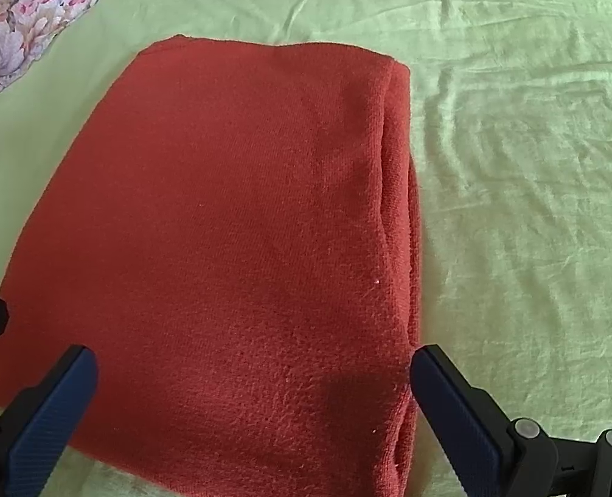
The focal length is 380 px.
Looking at this photo, what's the depth of the green sheet seen at (561, 203)?
Answer:
18.2 centimeters
From where the camera sits, does point (37, 433) lie nearer than point (342, 262)?
Answer:
yes
Point (123, 330) or point (42, 104): which one is farther away from the camera?
Answer:
point (42, 104)
How far away does point (477, 417) sit from the point where this was shot?
Answer:
7.4 centimeters
Tell me how far into the scene point (475, 135) sits, measured from the camera.
Answer:
22.9 centimeters
What's the camera depth reading for point (437, 23)?
Answer:
29.2 centimeters
Compute the norm of the vector from point (42, 104) to the green sheet seen at (561, 203).
Answer:
49.4 centimeters
Can you measure point (475, 135) to point (477, 417)?
Answer:
20.7 centimeters
